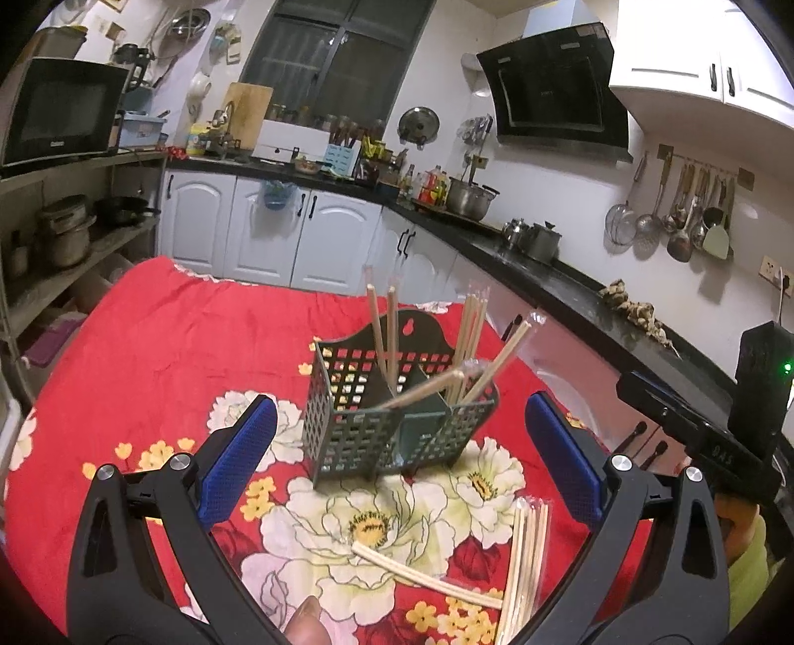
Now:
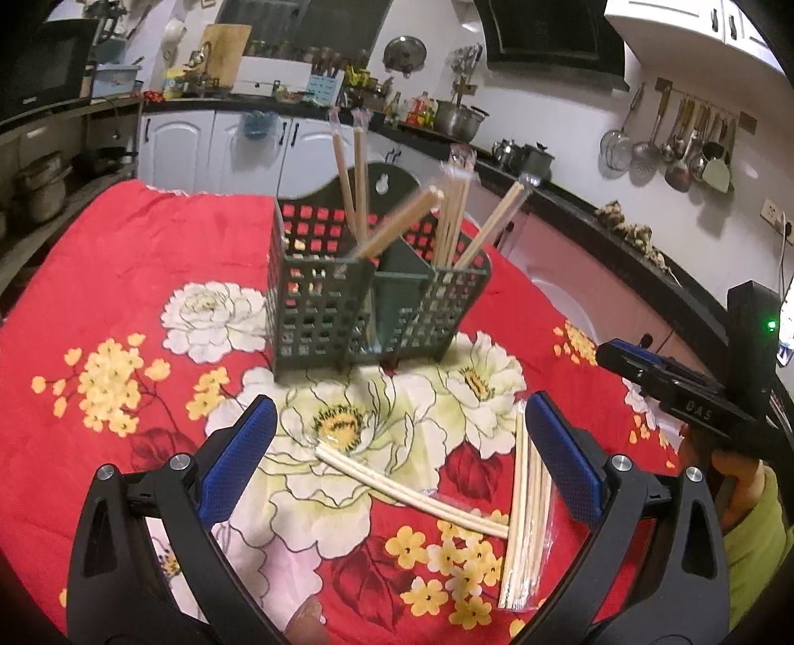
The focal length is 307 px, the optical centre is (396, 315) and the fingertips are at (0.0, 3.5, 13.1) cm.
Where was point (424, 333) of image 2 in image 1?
[439, 449]
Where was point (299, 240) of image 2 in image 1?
[336, 374]
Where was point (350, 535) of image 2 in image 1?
[379, 608]
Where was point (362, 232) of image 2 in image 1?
[391, 375]
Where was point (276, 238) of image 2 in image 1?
[320, 386]
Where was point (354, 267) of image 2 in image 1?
[386, 414]
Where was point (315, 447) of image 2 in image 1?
[351, 544]
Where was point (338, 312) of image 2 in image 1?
[371, 442]
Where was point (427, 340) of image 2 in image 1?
[441, 452]
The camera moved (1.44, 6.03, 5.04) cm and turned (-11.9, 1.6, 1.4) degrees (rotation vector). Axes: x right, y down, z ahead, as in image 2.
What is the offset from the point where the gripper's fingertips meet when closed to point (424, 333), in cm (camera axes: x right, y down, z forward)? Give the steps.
In image 1: (439, 449)
Lens distortion: too large to triangulate
Depth ~ 27.9 cm
Right of the camera = (x - centre x) * depth / focal length = (424 - 396) * 27.9 / 307 = 2.5 cm
Down from the camera = (y - centre y) * depth / focal length = (333 - 315) * 27.9 / 307 = 1.6 cm
From the fingertips = (right, down, depth) - fingertips = (2.5, 1.6, 27.9) - (0.0, 3.5, 13.1) = (2.5, -1.9, 14.8) cm
Would the fingertips close on that exact spot? no
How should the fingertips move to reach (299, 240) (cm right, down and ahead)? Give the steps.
In image 1: (336, 374)
Lens distortion: too large to triangulate
Depth ~ 24.1 cm
Right of the camera ~ -8.0 cm
Down from the camera ~ -6.3 cm
From the fingertips = (right, down, depth) - fingertips = (-8.0, -6.3, 24.1) - (0.0, 3.5, 13.1) = (-8.0, -9.8, 11.0) cm
Would the fingertips close on that exact spot? no
